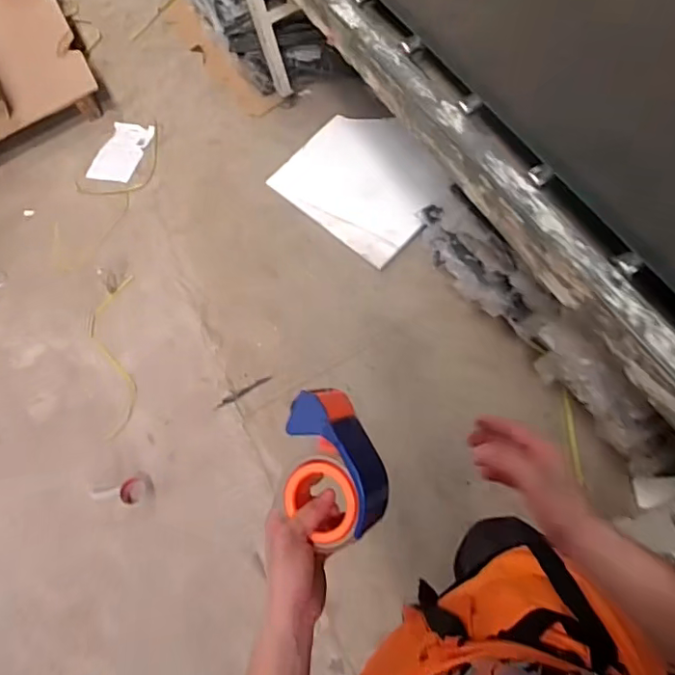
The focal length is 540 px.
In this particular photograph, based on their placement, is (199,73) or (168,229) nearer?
(168,229)

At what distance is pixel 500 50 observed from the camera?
984 millimetres

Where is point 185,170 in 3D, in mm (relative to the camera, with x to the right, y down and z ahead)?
(-596, -658, 2091)

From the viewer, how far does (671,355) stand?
719 millimetres

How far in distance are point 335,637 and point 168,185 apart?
1643 mm

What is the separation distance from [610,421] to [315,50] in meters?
1.646

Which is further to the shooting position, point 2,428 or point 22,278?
point 22,278

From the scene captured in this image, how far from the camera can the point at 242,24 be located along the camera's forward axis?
1.833 meters

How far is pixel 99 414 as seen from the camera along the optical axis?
1.687 m

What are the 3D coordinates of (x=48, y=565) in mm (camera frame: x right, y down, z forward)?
(-809, 637, 1536)

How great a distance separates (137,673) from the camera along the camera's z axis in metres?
1.419

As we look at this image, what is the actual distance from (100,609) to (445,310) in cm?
127.2

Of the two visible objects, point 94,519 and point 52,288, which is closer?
point 94,519

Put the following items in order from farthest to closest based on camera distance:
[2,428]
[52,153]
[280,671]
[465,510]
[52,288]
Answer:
[52,153] → [52,288] → [2,428] → [465,510] → [280,671]

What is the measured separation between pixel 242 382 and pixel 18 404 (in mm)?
732

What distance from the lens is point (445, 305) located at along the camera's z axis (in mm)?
1667

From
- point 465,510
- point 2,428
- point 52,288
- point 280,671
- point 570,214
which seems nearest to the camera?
point 280,671

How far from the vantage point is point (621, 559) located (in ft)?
1.427

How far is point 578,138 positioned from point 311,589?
78.8 centimetres

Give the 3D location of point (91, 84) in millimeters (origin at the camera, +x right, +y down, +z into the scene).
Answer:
(-1041, -1071, 2234)

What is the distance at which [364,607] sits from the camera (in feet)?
4.428

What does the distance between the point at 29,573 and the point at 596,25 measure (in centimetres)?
185.9

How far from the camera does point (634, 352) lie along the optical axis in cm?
75.6
